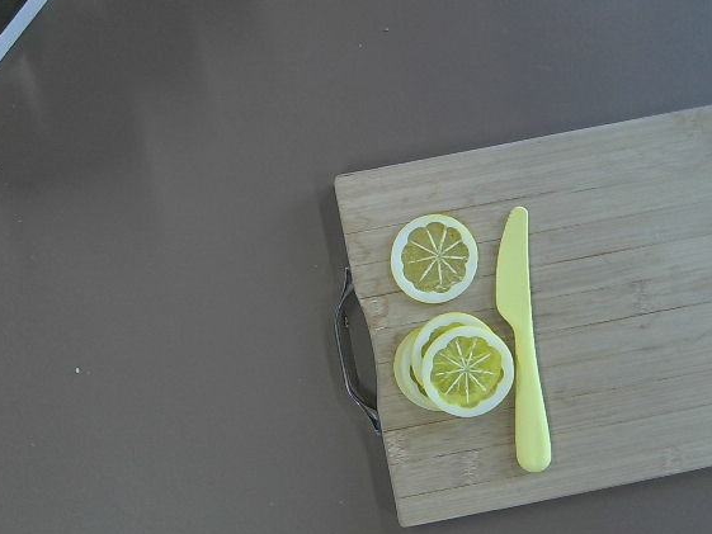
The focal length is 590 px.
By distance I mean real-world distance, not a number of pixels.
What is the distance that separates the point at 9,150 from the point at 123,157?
8.0 cm

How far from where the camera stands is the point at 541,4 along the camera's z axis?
420 millimetres

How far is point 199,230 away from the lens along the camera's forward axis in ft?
1.335

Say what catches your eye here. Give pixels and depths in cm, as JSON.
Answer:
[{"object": "yellow knife", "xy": [520, 340], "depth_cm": 38.9}]

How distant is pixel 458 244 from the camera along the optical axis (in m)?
0.392

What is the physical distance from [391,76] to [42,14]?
0.821ft

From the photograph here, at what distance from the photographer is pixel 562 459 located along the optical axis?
1.281ft

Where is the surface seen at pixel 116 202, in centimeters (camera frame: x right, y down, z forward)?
(-16.6, -4.5, 40.7)

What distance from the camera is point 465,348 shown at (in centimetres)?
37.7

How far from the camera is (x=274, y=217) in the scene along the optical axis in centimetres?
40.8

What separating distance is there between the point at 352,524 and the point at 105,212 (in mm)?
272

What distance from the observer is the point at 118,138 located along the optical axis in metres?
0.409

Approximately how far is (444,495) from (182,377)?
7.57 inches

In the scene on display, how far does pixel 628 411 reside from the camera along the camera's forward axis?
15.47 inches

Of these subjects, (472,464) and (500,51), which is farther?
(500,51)

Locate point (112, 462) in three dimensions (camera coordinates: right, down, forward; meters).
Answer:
(-0.165, 0.133, 0.398)

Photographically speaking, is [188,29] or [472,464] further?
[188,29]
